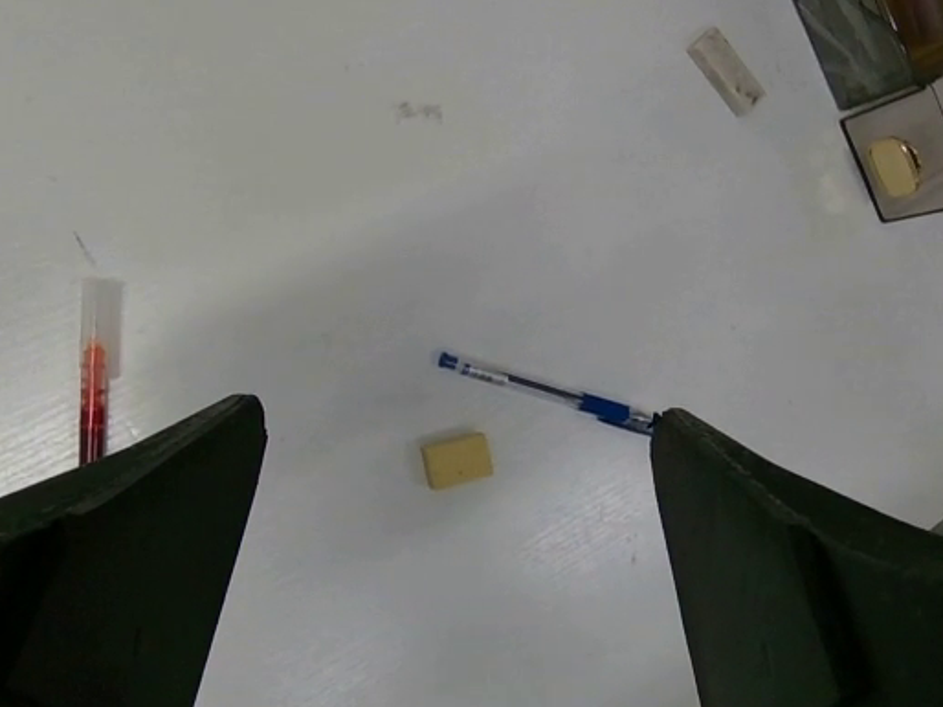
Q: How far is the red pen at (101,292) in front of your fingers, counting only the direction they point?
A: approximately 13.5 centimeters
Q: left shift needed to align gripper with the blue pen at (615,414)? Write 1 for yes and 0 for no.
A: 0
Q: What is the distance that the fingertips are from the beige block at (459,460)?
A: approximately 22.0 centimeters
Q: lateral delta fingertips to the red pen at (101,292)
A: left: 16.5 centimeters
